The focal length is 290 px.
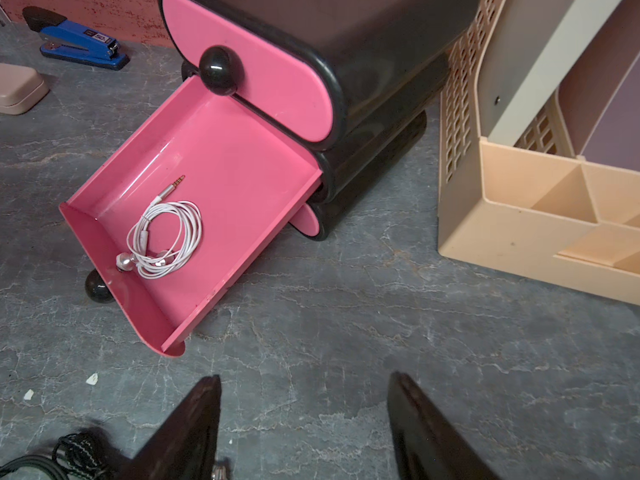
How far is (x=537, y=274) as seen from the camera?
295mm

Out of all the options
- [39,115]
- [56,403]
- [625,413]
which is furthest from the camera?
[39,115]

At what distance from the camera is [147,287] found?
24.2cm

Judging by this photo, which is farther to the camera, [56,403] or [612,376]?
[612,376]

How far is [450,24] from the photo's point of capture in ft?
0.771

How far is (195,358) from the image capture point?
24.6 cm

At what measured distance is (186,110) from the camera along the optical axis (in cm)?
28.0

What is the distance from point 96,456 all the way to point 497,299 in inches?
14.04

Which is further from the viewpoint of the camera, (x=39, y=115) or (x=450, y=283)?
(x=39, y=115)

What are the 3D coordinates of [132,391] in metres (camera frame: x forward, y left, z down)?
(0.229, 0.155, 0.116)

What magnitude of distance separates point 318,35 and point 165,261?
20.1cm

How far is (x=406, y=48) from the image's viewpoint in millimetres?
202

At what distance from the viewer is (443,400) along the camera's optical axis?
0.247 metres

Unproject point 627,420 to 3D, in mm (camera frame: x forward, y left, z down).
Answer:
(252, -245, 134)

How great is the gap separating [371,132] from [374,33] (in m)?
0.068

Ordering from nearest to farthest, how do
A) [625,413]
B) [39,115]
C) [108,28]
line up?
[625,413] → [39,115] → [108,28]

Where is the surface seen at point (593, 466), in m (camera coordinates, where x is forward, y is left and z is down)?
(0.235, -0.203, 0.157)

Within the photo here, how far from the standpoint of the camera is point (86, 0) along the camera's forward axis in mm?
468

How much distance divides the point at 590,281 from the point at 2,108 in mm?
727

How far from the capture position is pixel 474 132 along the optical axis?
285mm

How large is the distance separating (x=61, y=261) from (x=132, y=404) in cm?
16.3

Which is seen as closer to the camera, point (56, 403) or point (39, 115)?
point (56, 403)

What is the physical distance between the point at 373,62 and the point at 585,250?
275mm
